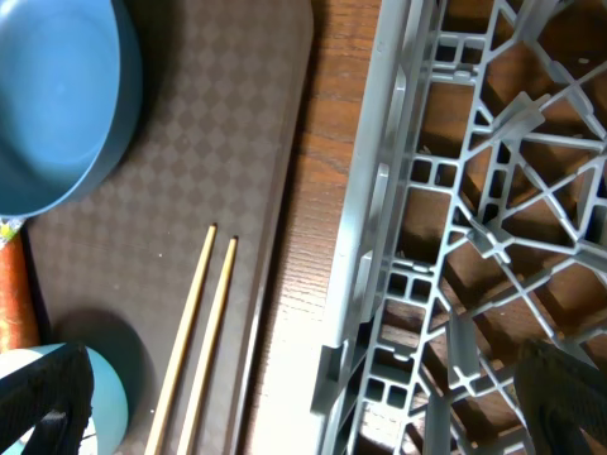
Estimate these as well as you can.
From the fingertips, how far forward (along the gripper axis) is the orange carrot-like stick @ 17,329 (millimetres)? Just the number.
197
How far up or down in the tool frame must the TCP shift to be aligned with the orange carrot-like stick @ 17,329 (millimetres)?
147 down
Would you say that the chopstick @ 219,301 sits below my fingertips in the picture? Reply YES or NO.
NO
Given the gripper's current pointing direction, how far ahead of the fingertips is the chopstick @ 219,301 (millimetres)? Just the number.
171
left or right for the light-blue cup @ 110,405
left
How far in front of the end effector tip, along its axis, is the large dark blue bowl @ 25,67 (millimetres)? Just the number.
281
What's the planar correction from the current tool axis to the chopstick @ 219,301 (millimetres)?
64 left, then 100 down
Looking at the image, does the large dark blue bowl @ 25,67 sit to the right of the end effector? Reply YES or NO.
NO
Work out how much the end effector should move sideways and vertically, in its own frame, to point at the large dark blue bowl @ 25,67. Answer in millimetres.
231 left, then 51 up
